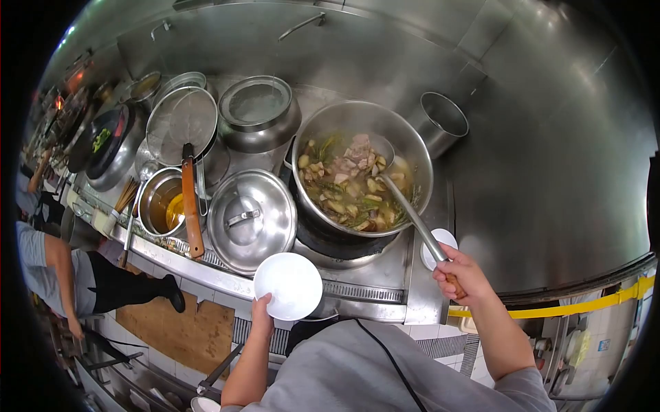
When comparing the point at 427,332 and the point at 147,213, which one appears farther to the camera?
the point at 427,332

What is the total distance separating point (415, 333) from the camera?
1.443 m

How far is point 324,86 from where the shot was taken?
1015 mm

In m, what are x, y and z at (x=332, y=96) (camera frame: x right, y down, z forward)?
(-0.043, -0.575, 1.036)

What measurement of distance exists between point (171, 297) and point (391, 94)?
6.777 ft

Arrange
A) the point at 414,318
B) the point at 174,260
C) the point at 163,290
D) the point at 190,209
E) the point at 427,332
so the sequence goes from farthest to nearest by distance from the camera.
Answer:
the point at 427,332
the point at 163,290
the point at 414,318
the point at 174,260
the point at 190,209

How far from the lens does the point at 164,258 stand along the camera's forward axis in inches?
22.43

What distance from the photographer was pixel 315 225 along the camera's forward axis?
71.2 cm

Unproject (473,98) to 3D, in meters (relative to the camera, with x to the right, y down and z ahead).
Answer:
(0.622, -0.493, 0.754)

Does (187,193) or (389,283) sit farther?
(389,283)

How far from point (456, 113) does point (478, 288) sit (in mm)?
844

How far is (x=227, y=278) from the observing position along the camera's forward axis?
62.4 cm

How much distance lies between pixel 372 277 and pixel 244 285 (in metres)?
0.481

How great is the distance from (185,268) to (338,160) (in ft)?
2.212

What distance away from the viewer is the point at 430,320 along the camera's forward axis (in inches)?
28.16

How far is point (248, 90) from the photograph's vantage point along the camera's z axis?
781 mm

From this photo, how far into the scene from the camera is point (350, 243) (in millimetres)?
695

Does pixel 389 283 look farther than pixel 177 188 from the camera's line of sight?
Yes

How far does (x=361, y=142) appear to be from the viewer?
58.1 centimetres

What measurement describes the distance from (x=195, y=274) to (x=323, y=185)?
22.76 inches

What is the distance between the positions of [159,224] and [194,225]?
0.323m

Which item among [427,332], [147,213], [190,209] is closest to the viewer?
[190,209]

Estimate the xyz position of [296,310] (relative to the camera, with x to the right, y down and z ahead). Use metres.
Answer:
(-0.114, 0.279, 0.494)
